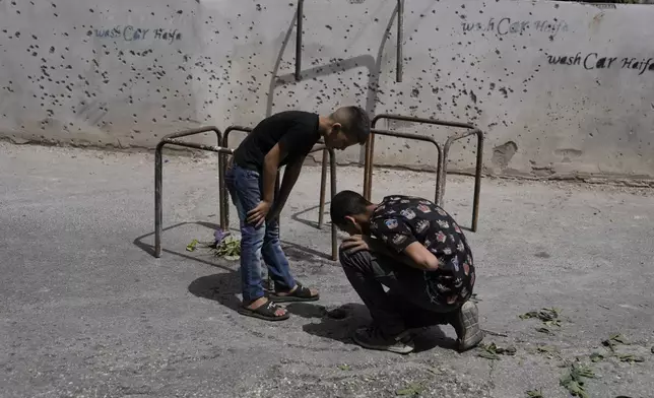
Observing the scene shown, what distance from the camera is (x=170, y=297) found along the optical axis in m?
4.04

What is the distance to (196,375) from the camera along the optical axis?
3.18 meters

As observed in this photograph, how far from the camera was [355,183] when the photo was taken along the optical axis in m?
6.66

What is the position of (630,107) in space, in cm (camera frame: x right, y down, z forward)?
(273, -83, 667)

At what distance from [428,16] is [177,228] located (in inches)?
121

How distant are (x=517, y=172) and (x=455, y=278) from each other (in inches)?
154

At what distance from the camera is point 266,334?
3.63 m

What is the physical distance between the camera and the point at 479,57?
6.69 meters

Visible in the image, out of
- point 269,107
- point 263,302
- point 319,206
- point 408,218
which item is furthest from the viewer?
point 269,107

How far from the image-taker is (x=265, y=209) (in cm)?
371

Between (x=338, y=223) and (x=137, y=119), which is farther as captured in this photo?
(x=137, y=119)

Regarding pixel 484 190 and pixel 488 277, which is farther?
pixel 484 190

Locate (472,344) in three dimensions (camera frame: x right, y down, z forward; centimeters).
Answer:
(68, 68, 347)

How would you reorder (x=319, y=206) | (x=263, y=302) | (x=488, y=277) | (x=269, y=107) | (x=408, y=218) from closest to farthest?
(x=408, y=218), (x=263, y=302), (x=488, y=277), (x=319, y=206), (x=269, y=107)

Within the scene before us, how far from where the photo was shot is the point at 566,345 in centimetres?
361

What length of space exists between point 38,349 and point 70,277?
3.14 ft

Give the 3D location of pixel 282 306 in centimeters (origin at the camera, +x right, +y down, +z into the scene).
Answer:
(-24, 58, 398)

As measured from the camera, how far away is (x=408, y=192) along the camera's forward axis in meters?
6.52

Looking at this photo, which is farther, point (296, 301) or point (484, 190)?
point (484, 190)

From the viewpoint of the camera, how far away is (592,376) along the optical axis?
329 centimetres

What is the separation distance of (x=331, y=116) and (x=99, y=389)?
1.60 metres

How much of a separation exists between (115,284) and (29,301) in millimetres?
469

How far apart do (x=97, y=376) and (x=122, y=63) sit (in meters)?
4.40
